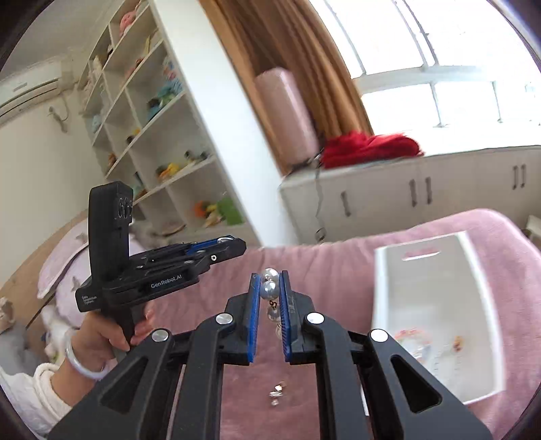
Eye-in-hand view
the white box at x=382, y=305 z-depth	250 millimetres
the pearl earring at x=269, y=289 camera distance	105 millimetres
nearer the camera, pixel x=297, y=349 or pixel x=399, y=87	Pixel x=297, y=349
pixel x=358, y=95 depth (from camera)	1059 millimetres
